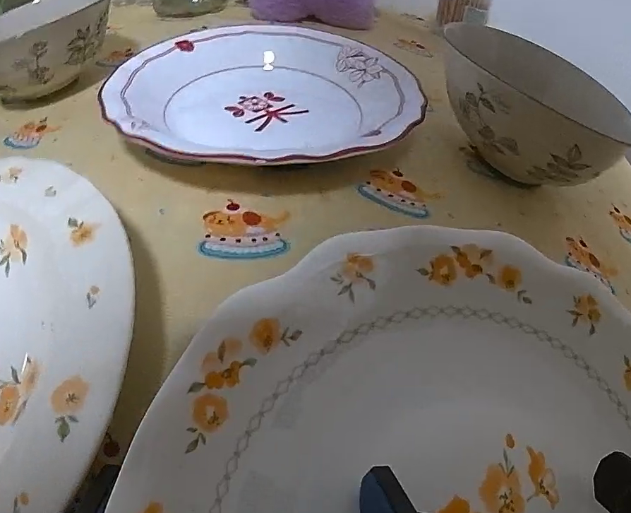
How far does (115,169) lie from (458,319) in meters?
0.18

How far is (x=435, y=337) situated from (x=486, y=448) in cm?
4.2

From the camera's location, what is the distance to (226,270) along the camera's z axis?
0.17m

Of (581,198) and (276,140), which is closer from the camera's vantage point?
(276,140)

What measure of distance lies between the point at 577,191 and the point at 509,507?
219 millimetres

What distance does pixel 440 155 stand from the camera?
0.25 m

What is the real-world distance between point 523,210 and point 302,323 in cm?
16.6

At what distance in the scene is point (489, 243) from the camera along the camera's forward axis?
0.15 metres

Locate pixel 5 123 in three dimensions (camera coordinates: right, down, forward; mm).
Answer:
(-215, -113, 249)

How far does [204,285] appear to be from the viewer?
0.17m

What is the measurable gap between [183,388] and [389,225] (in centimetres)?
12.8

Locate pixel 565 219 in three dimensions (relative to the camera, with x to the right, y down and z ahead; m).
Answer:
(0.149, -0.030, 0.230)

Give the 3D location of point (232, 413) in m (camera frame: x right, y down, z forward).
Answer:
(-0.021, 0.041, 0.106)

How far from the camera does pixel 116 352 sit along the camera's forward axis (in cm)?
10.7

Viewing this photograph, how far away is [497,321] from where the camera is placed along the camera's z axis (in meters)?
0.15

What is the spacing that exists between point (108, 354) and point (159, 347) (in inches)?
1.55

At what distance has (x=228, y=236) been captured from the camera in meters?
0.18

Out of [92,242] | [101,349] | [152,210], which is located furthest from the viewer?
[152,210]

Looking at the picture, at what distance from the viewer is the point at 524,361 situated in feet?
0.47

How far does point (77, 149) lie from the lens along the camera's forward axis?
0.22m

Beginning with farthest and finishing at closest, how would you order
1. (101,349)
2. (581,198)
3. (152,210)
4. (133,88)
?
1. (581,198)
2. (133,88)
3. (152,210)
4. (101,349)

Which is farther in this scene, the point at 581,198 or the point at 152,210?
the point at 581,198

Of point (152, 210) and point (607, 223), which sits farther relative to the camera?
point (607, 223)
